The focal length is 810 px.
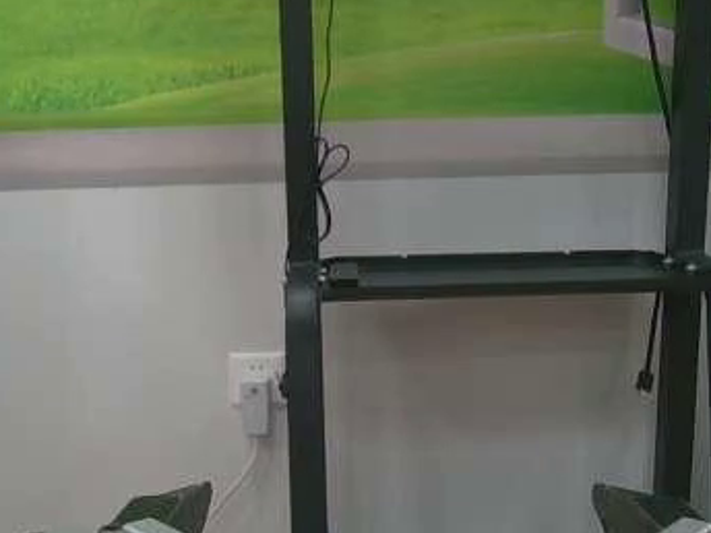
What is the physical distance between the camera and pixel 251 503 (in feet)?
4.18

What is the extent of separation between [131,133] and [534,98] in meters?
0.58

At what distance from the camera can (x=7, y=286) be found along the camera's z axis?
122.7cm

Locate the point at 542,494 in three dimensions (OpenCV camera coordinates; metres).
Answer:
(0.297, 0.364, 1.263)

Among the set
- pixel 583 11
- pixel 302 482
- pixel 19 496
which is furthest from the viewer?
pixel 19 496

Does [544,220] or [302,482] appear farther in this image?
[544,220]

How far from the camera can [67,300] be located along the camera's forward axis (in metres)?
1.23

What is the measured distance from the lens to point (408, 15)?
1.16m

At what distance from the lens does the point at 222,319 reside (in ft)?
4.03

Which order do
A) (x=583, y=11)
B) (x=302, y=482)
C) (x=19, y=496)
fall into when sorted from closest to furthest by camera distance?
(x=302, y=482) < (x=583, y=11) < (x=19, y=496)

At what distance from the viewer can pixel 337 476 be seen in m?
1.25

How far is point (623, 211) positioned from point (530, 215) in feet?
0.45

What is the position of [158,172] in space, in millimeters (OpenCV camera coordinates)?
(-289, -137, 1197)

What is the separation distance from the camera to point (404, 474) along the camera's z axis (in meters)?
1.26

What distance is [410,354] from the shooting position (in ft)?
4.04

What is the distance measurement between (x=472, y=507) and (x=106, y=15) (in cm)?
91.9

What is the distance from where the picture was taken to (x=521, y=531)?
50.05 inches

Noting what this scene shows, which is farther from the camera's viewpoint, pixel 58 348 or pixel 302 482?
pixel 58 348

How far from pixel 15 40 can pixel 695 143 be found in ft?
3.11

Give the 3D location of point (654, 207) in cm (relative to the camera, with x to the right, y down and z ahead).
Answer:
(44.1, -8.6, 119.6)

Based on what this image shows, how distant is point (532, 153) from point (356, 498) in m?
0.60

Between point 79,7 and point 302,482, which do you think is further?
point 79,7

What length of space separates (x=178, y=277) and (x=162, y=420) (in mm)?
229
